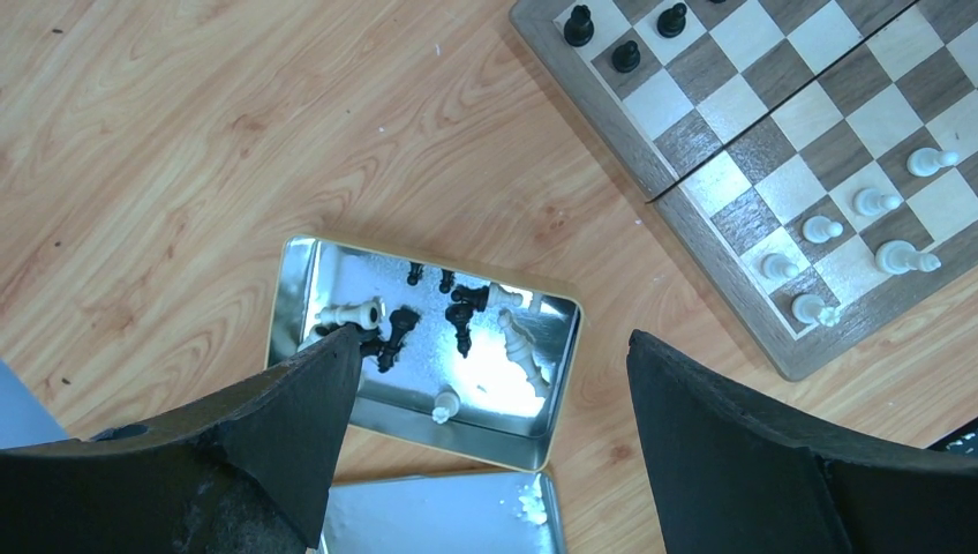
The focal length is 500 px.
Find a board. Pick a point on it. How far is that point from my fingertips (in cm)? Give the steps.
Where the fingertips would meet: at (493, 340), depth ≈ 14.9 cm
Board: at (890, 103), depth ≈ 27.9 cm
Forward = object depth − fingertip depth = 27.9 − 14.9 = 13.0 cm
Right of the fingertips ≈ 22.4 cm
Down from the fingertips ≈ -11.9 cm
Straight-line distance = √(forward² + right² + down²) = √(13.0² + 22.4² + (-11.9)²) = 28.5 cm
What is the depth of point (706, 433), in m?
0.095
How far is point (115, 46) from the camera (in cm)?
35.4
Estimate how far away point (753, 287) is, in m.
0.301
